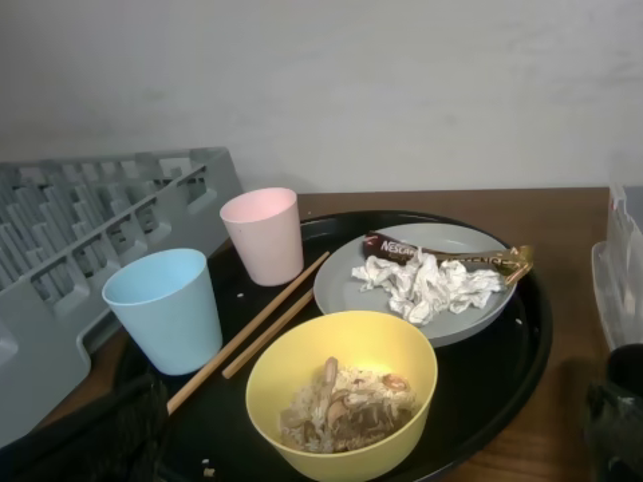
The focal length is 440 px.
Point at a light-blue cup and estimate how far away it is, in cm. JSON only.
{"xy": [185, 320], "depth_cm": 32.6}
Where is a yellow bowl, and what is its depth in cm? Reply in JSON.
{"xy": [373, 340], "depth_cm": 32.3}
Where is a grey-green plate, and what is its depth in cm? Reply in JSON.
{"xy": [450, 238], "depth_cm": 46.5}
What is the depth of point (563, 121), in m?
0.549
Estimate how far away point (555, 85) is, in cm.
53.0
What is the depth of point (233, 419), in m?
0.313
